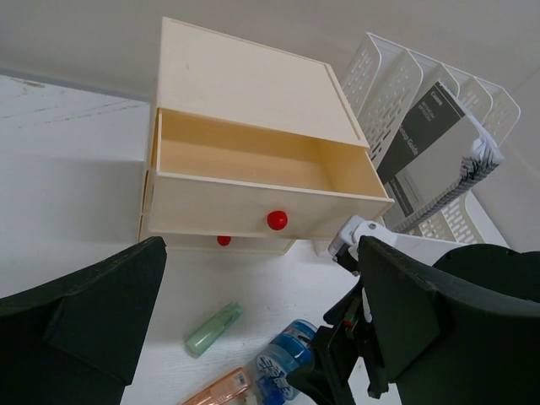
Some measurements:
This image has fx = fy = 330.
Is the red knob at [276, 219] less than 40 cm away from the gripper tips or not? yep
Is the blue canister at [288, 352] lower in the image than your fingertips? Yep.
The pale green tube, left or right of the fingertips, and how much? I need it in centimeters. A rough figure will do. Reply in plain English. That's 8 cm left.
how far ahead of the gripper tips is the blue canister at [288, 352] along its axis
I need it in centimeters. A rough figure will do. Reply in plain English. Still 3 cm.
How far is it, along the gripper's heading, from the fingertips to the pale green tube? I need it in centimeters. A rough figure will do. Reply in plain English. Roughly 5 cm.
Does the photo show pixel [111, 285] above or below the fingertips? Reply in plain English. Pixel [111, 285] appears below the fingertips in the photo.
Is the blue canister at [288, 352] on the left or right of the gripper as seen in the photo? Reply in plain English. The blue canister at [288, 352]? right.
